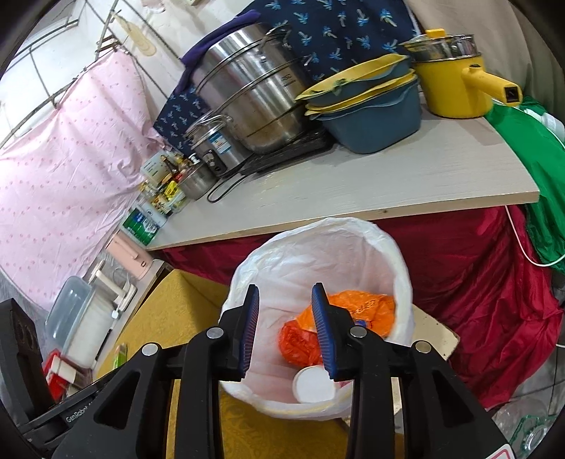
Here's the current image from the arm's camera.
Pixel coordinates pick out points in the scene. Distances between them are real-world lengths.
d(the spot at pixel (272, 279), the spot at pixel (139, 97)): 140.2 centimetres
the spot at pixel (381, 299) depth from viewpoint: 27.8 centimetres
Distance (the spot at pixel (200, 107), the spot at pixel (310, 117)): 80.6 centimetres
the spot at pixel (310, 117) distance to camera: 36.9 centimetres
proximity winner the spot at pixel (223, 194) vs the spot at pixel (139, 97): The spot at pixel (223, 194)
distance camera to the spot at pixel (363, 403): 4.5 centimetres
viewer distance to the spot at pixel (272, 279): 34.9 centimetres
